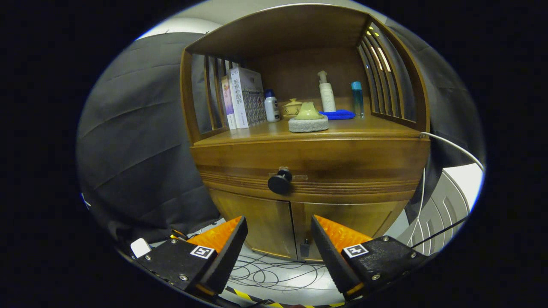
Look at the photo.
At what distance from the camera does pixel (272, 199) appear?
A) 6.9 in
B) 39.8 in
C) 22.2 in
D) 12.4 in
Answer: D
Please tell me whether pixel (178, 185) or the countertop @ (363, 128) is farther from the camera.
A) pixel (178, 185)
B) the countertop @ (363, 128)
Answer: A
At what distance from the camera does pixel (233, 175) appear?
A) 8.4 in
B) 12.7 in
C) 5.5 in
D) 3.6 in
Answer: B
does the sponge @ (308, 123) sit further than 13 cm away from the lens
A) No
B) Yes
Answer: B
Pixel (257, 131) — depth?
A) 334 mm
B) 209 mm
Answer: A
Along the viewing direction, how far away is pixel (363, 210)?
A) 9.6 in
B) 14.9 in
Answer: A
